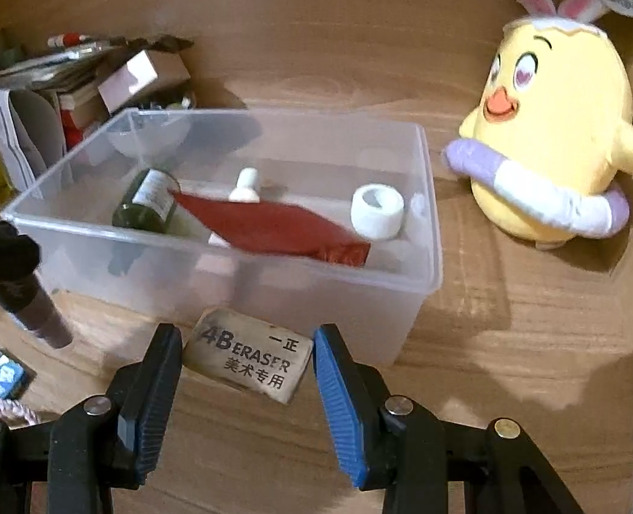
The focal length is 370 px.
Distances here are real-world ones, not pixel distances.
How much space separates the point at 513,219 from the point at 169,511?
27.6 centimetres

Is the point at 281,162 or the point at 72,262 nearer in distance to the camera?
the point at 72,262

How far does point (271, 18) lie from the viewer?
314 millimetres

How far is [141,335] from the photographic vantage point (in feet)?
0.69

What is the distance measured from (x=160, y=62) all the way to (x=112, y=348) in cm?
27.6

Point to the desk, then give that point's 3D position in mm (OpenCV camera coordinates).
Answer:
(524, 324), at (142, 45, 222)

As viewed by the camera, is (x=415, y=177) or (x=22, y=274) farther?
(x=415, y=177)

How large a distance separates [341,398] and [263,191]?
253 mm

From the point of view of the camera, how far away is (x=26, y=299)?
13.1 centimetres

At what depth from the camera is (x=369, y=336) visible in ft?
0.61

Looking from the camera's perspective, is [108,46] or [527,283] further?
[108,46]

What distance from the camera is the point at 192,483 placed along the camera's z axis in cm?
15.0

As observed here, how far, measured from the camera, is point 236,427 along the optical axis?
0.17 meters

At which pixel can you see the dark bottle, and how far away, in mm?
(39, 312), 142 mm

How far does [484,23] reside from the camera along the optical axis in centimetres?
27.8

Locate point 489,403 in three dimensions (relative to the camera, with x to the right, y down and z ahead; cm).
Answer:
(10.0, 8.1, 18.4)

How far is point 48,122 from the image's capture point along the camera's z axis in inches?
11.43

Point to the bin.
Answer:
[422,276]

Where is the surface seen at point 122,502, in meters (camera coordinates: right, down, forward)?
(-0.087, 0.122, 0.136)

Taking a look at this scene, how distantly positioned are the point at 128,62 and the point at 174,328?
0.32 m
